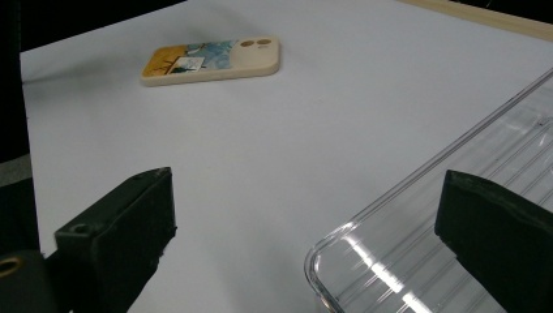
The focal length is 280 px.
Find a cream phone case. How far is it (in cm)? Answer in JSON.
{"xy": [247, 58], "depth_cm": 33.6}
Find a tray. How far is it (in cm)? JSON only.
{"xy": [382, 268], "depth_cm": 16.7}
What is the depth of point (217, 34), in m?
0.410
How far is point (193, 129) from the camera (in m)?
0.275
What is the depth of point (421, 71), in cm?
28.8
